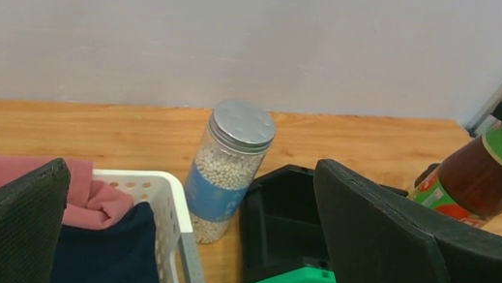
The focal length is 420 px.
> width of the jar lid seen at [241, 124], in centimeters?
My estimate is 5.5 cm.
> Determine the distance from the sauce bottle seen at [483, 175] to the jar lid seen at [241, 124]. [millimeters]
Roughly 181 mm.
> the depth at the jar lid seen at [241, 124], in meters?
The jar lid seen at [241, 124] sits about 0.358 m away.
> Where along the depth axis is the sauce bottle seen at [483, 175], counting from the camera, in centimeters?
The camera is 29.4 cm from the sauce bottle seen at [483, 175].
